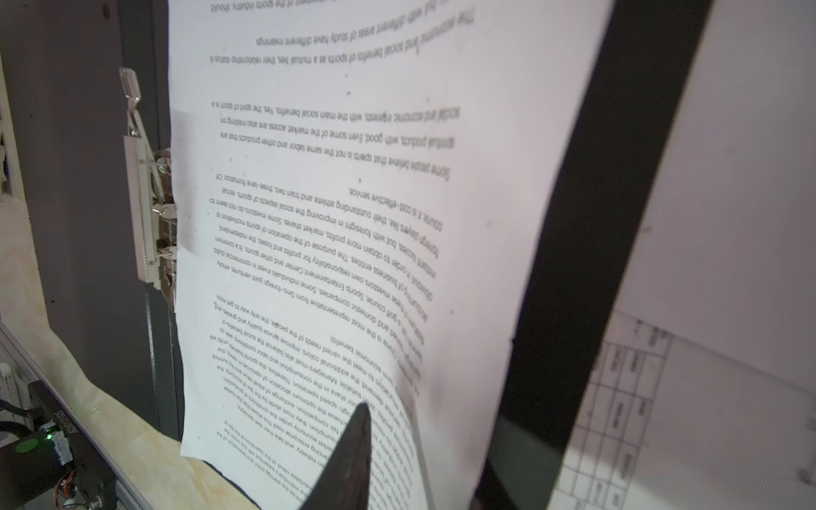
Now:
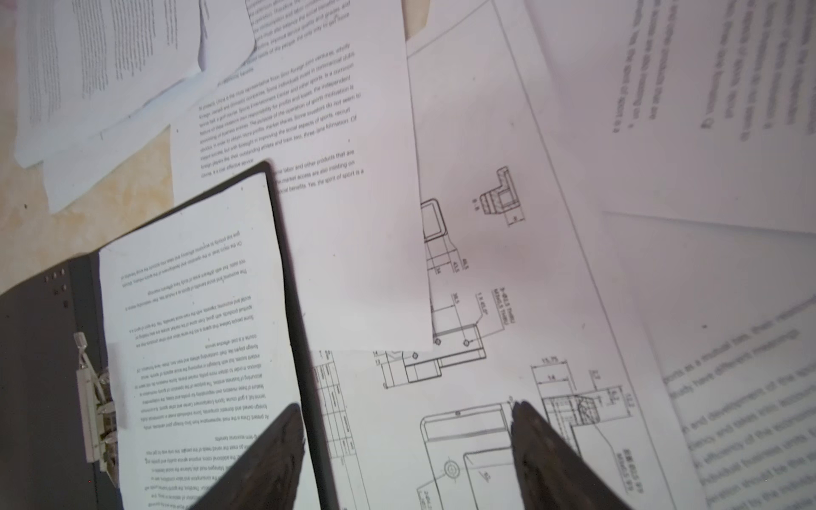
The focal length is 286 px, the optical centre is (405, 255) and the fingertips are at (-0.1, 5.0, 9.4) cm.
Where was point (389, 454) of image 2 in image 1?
out of view
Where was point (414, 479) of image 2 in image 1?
out of view
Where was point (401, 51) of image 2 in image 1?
out of view
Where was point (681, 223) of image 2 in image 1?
out of view
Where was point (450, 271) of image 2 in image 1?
out of view
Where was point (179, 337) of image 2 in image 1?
[303, 151]
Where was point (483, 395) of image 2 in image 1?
out of view
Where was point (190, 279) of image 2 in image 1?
[352, 35]
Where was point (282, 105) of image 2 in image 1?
out of view
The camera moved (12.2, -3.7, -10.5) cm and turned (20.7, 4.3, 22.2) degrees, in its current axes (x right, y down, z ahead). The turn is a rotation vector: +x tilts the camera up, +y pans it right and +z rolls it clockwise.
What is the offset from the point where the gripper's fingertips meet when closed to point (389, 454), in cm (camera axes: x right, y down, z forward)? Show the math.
Match in image 1: out of view, so can't triangulate
Depth ~ 16.6 cm
Right of the camera ~ -0.9 cm
Down from the camera ~ 10.8 cm
From the fingertips = (right, down, depth) - fingertips = (-0.9, 10.8, 16.6) - (-0.1, 5.0, 9.4) = (-0.8, 5.8, 7.2) cm
Between the fingers? no
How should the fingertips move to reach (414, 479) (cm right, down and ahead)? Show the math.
Match in image 1: out of view, so can't triangulate
Depth ~ 16.1 cm
Right of the camera ~ 0.5 cm
Down from the camera ~ 11.8 cm
From the fingertips = (right, down, depth) - fingertips = (0.5, 11.8, 16.1) - (-0.1, 5.0, 9.4) = (0.6, 6.8, 6.7) cm
Between the fingers? no
